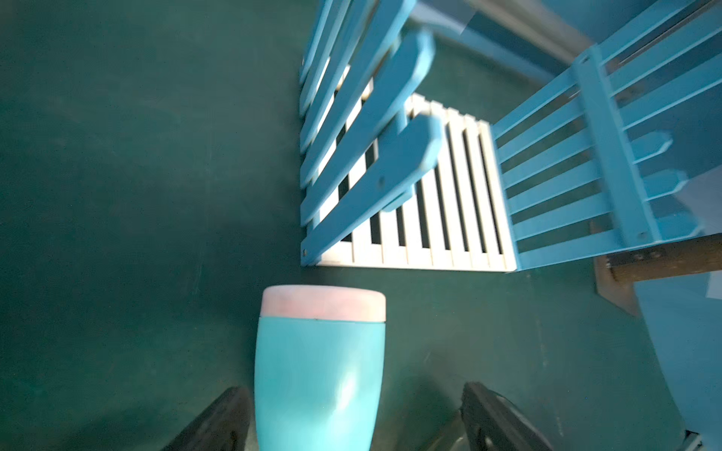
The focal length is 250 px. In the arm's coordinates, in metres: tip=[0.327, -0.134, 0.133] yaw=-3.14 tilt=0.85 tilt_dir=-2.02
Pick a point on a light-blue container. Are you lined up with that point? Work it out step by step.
Light-blue container: pixel (322, 326)
Spot straight below the gripper: (324, 369)
Gap right in the picture ≈ -0.002 m
Gap up in the picture ≈ 0.019 m
Picture right, in the arm's axes = (cos(yaw), sin(yaw)) = (cos(-3.14), sin(-3.14)) = (-1.000, -0.002)
Picture up, in the arm's axes = (-sin(yaw), cos(yaw)) = (0.002, -1.000)
Move = gap right · picture right + gap up · picture up = -0.002 · (-1.000, -0.002) + 0.019 · (0.002, -1.000) = (0.002, -0.019) m
Goal = tip + move = (0.327, -0.134) + (0.002, -0.019) = (0.329, -0.153) m
Distance to move = √(0.002² + (-0.019)²) = 0.019 m
Lined up (within 0.02 m)? 0.019 < 0.02, so yes
